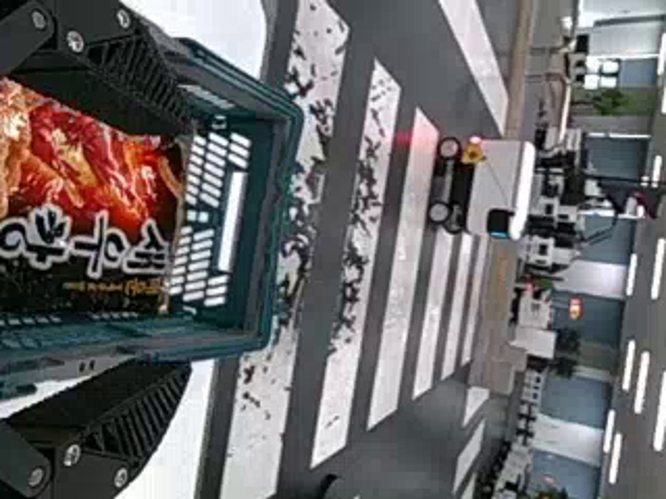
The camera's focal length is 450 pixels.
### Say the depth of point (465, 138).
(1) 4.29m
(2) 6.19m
(1)

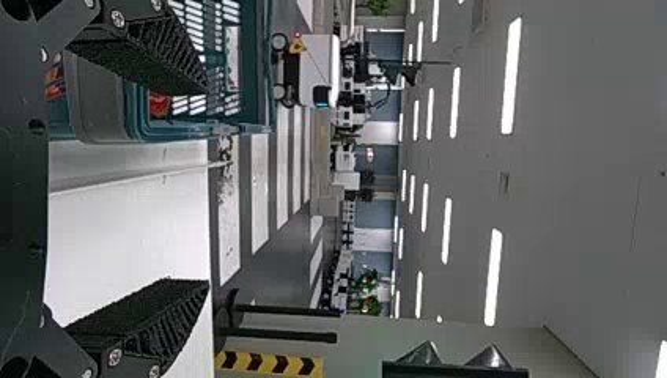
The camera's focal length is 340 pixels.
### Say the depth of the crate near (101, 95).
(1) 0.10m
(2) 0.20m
(2)

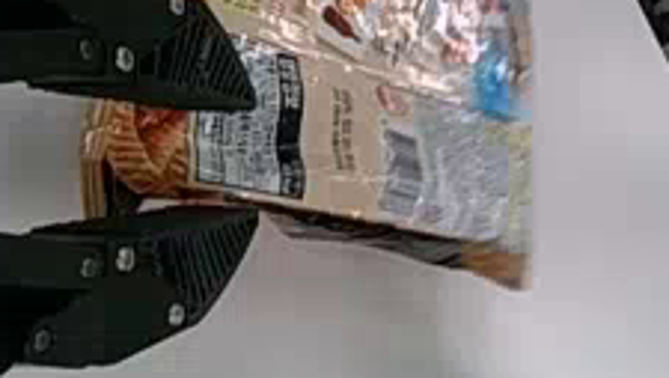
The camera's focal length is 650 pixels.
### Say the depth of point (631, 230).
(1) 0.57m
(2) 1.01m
(1)

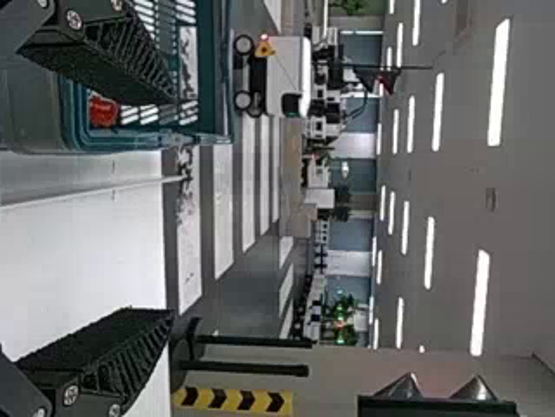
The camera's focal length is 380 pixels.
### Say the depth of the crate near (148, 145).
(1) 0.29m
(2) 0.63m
(1)

